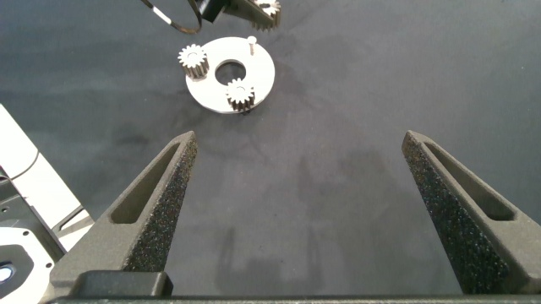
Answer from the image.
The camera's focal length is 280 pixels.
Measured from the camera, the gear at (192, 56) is 404 mm away.
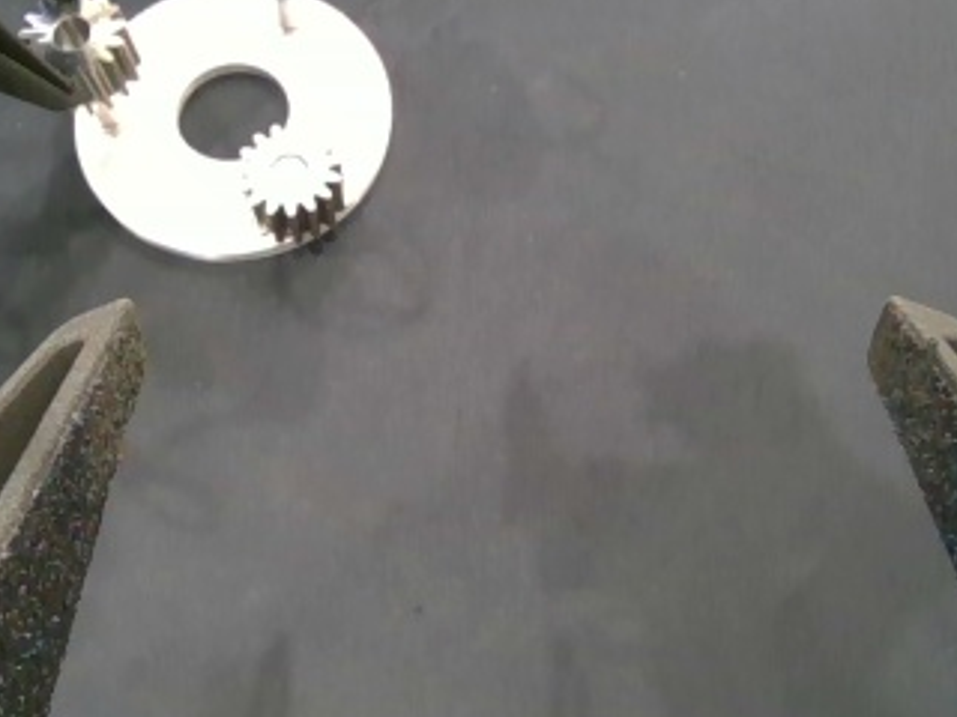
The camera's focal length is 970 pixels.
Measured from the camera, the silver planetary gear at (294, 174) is 393 mm away.
